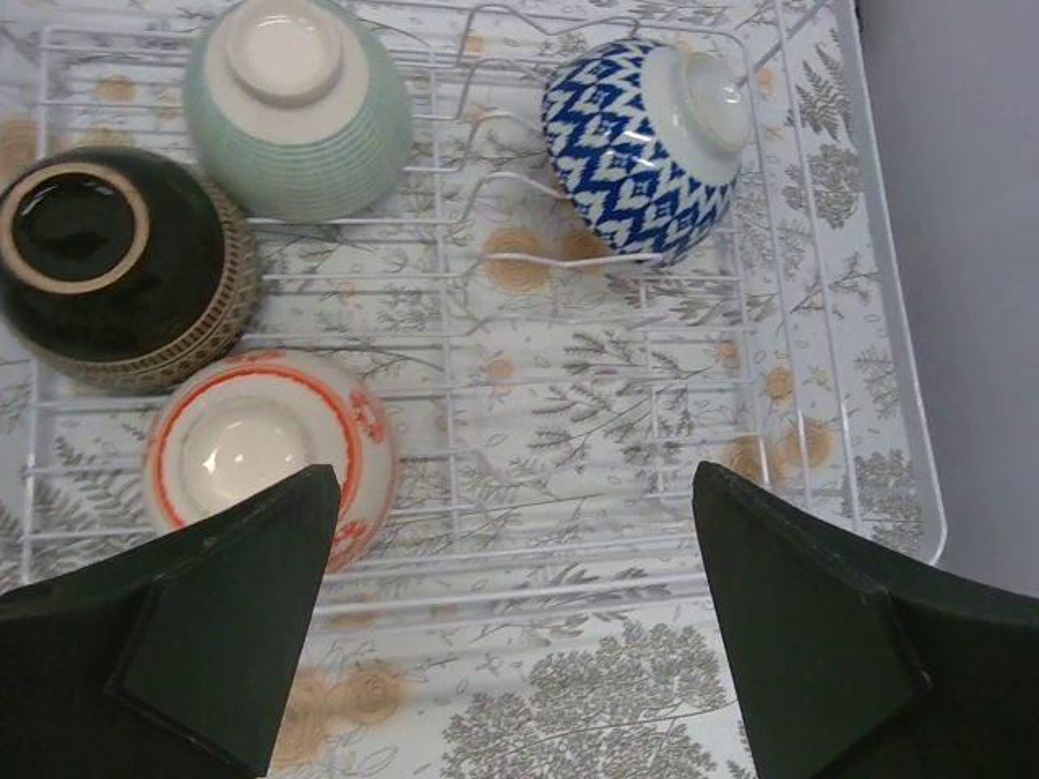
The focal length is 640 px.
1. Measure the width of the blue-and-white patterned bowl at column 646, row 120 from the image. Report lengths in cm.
My estimate is 9.4 cm.
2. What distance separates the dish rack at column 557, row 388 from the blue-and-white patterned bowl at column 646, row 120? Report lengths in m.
Roughly 0.144 m.
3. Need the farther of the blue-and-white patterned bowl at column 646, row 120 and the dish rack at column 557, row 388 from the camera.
It would be the dish rack.
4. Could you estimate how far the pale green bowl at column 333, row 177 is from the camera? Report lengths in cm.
29.5 cm or so.
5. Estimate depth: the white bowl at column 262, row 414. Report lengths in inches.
Estimated at 9.7 in.
